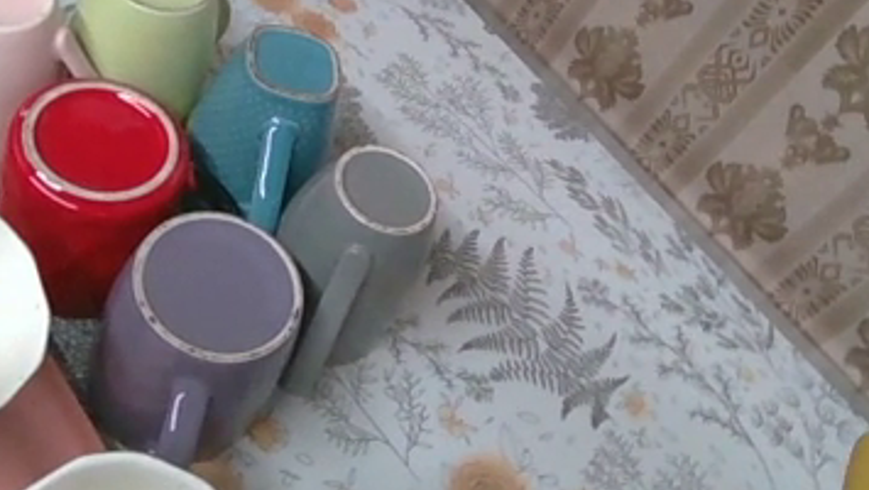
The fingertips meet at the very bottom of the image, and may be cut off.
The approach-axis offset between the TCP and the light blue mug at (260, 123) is 35.9 cm.
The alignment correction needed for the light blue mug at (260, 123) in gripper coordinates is 4.6 cm to the left and 12.9 cm down.
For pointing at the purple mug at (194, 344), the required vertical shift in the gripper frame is down.
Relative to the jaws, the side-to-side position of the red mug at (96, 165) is 11.4 cm to the left.
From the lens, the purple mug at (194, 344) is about 38.2 cm away.
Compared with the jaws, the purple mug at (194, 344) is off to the left.
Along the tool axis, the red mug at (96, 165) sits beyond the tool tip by 30.7 cm.
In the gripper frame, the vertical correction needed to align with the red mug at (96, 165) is 12.5 cm down.
